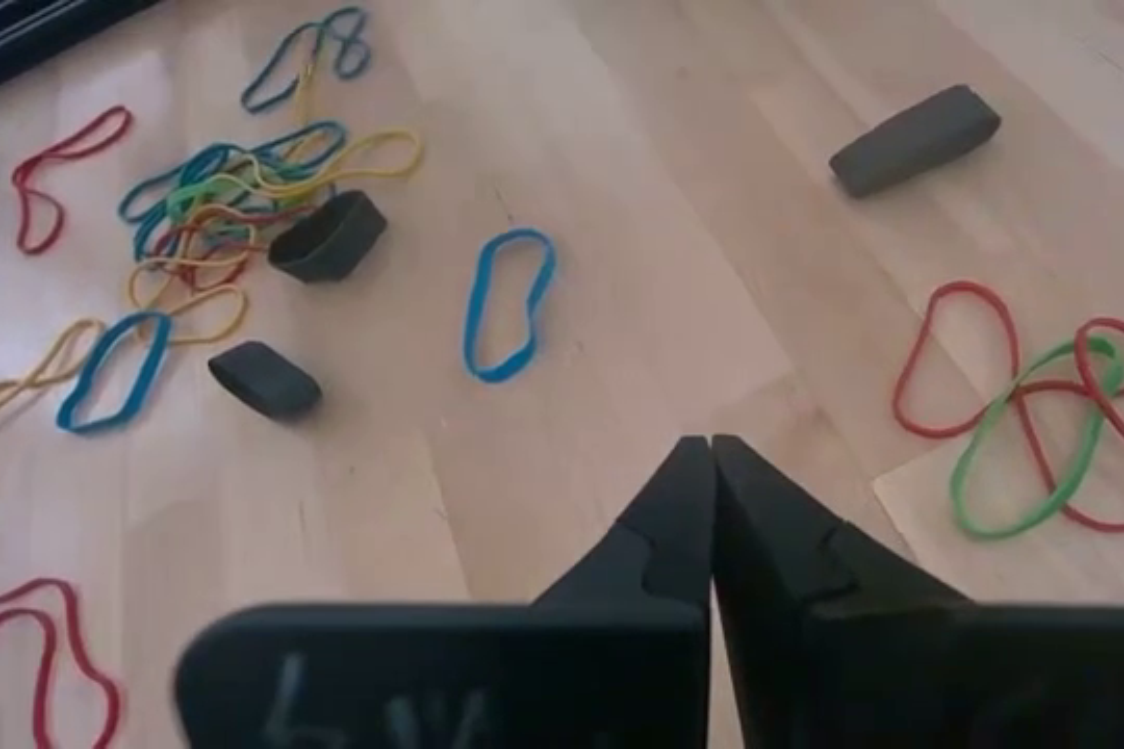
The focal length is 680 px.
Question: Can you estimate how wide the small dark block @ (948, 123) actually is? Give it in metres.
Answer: Roughly 0.025 m

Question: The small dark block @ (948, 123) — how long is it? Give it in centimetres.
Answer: Roughly 6.1 cm

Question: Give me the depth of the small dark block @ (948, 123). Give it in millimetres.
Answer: Roughly 254 mm

